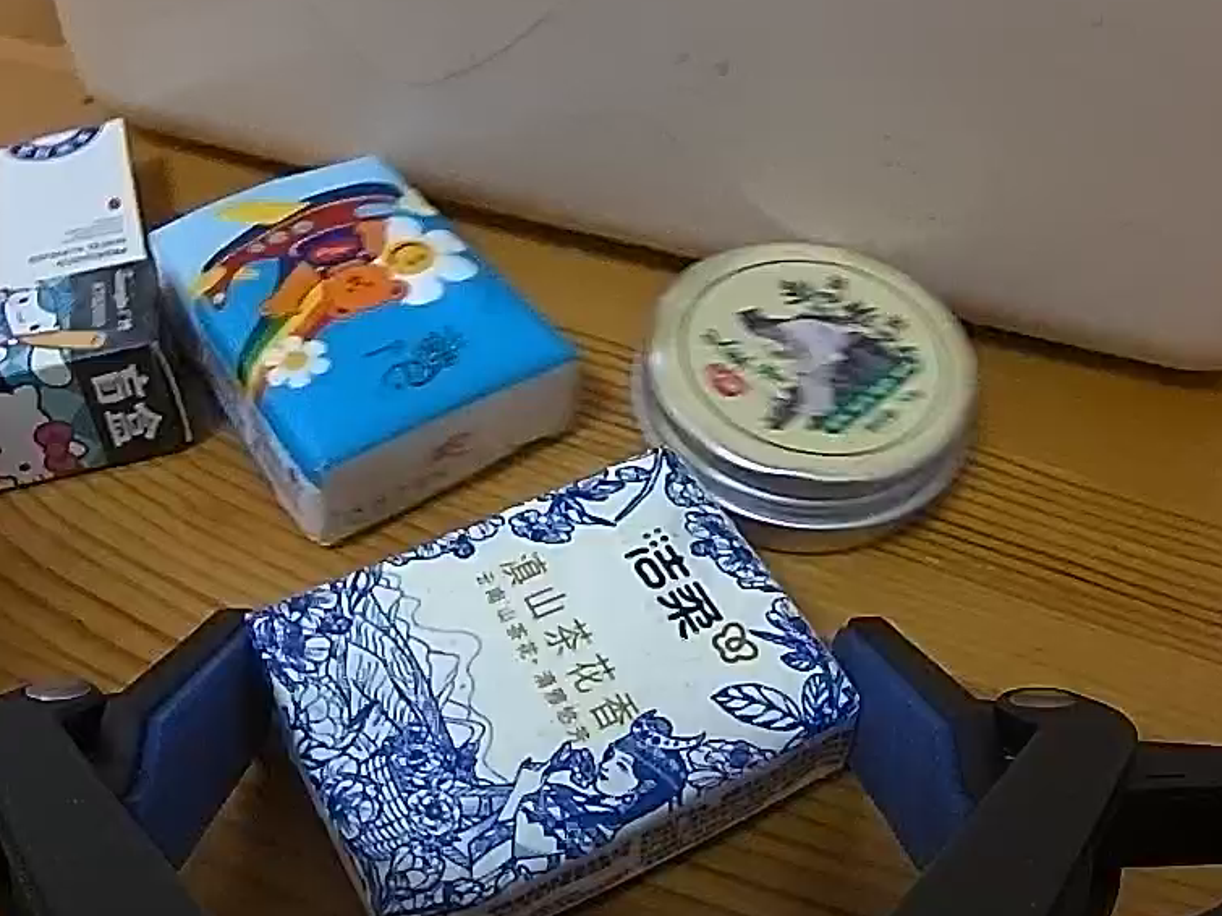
> Right or left: which direction should I push the small cartoon-printed box seen at (x=369, y=360) to close its gap with the photo's centre line?
1: left 2: right
2
> Suppose the image is mirrored across its vertical midline. Is the small cartoon-printed box seen at (x=369, y=360) then left or right of centre?
1: left 2: right
2
